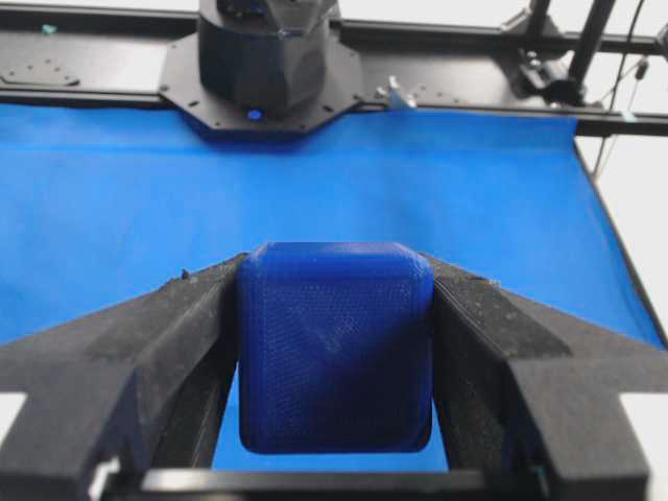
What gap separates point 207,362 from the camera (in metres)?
0.14

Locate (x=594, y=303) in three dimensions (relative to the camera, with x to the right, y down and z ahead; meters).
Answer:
(0.212, 0.044, 0.517)

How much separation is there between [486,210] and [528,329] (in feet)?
1.61

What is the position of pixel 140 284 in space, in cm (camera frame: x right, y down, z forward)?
(-13.6, 2.9, 49.7)

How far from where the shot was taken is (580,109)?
68.2 cm

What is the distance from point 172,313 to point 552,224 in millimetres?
513

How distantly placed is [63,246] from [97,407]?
0.46 m

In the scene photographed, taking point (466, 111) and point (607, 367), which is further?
point (466, 111)

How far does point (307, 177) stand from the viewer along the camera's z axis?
23.31 inches

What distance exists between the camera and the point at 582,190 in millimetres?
609

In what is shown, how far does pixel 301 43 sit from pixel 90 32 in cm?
28.7

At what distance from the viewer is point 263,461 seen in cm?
41.2

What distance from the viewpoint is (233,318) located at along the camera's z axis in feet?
0.47

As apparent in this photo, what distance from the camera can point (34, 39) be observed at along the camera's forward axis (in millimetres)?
720

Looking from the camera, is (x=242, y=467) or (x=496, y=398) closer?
(x=496, y=398)

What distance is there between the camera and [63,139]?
0.60 metres

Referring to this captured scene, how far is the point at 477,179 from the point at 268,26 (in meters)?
0.23

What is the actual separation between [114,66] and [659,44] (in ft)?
2.06

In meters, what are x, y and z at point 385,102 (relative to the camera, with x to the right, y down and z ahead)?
(0.062, -0.141, 0.652)

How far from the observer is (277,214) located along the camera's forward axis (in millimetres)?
558

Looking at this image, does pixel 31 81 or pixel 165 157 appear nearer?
pixel 165 157

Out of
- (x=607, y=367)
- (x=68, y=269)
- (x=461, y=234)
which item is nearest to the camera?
(x=607, y=367)

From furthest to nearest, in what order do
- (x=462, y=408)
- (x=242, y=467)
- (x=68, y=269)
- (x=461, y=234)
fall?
(x=461, y=234), (x=68, y=269), (x=242, y=467), (x=462, y=408)
